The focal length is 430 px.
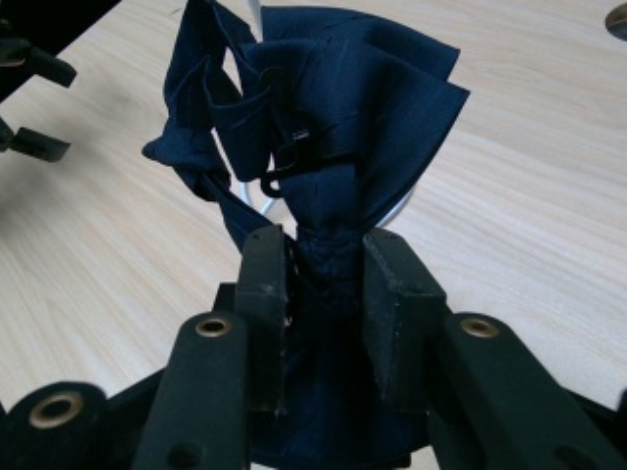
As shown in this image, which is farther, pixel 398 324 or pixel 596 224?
pixel 596 224

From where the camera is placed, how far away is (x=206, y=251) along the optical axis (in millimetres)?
316

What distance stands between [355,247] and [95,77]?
1.613 feet

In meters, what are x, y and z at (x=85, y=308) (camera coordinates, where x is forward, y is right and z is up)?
(0.316, -0.176, -0.057)

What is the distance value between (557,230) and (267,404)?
0.250m

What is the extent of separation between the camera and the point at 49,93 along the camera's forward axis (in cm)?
47.7

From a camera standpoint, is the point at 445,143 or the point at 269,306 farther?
the point at 445,143

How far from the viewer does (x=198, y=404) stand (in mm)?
53

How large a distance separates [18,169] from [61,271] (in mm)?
161

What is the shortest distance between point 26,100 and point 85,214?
0.230m

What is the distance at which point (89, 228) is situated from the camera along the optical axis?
35.7cm

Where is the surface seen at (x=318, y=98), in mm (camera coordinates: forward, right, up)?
(92, 1, 29)

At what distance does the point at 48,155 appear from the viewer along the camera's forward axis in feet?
1.075

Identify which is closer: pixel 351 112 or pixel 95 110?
pixel 351 112

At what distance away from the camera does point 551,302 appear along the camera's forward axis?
0.809 ft

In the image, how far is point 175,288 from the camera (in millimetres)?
306

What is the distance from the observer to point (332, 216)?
9.3 cm
